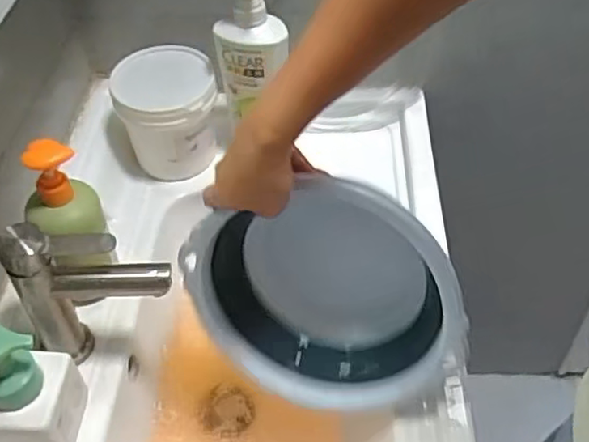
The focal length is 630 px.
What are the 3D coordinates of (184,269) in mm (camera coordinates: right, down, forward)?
(-98, 43, 555)

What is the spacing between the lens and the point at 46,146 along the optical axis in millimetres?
562

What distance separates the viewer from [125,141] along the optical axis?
814mm

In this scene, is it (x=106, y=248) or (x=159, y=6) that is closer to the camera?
(x=106, y=248)

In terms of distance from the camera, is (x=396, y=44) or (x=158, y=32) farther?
(x=158, y=32)

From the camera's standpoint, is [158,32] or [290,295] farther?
[158,32]

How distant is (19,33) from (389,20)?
575 mm

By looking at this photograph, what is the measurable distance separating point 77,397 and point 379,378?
0.279 metres

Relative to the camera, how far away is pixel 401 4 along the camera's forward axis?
369 mm

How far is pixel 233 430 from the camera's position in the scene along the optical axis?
69.1cm

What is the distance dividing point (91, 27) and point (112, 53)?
0.048 m

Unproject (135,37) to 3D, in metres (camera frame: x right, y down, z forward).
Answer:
(-0.214, -0.247, 0.840)

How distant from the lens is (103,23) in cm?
81.2

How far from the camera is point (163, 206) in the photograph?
792 millimetres

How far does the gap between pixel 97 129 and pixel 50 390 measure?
368 millimetres

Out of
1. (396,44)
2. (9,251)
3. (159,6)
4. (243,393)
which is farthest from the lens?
(159,6)

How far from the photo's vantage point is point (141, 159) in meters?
0.788

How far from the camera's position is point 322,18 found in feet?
1.220

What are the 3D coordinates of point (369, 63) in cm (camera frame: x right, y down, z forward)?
(4.7, -9.8, 39.6)

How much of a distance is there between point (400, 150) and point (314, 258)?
0.757ft

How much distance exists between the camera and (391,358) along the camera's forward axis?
1.926ft

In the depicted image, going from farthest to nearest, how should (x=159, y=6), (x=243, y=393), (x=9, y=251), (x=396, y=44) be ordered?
(x=159, y=6) → (x=243, y=393) → (x=9, y=251) → (x=396, y=44)

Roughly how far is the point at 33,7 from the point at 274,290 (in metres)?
0.456
